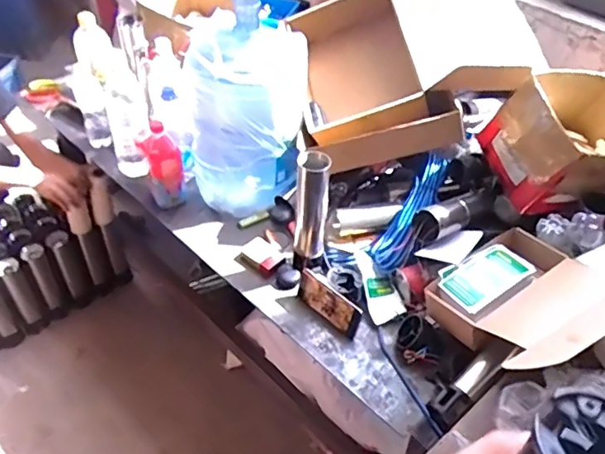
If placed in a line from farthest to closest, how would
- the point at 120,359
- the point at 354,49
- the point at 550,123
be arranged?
the point at 120,359 → the point at 354,49 → the point at 550,123

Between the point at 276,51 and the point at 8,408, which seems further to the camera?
the point at 8,408

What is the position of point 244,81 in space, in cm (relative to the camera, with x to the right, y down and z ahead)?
(-11.9, -30.2, 117.1)

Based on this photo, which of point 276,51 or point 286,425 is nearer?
point 276,51

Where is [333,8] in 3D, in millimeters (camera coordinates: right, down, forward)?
(82, -568, 1453)

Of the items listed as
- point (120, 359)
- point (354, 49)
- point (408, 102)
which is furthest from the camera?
point (120, 359)

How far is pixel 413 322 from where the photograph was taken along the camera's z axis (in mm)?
1105

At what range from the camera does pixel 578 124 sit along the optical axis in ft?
4.516

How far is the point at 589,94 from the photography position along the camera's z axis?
1.331 m

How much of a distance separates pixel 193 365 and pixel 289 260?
0.677 m

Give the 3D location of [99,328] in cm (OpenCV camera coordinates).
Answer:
(-63.6, 32.1, 179.5)

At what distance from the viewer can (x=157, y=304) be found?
1.874 metres

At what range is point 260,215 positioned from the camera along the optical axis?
4.574 ft

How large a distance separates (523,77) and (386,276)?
0.525 meters

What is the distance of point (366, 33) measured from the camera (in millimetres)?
1492

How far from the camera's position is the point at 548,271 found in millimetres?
1055

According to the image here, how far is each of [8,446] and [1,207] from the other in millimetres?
705

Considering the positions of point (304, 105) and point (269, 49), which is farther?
point (304, 105)

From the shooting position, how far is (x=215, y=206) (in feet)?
4.570

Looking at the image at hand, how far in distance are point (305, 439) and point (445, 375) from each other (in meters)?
0.675

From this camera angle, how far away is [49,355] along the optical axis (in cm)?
175.3

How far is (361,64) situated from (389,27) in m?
0.121

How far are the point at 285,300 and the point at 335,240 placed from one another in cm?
18.5
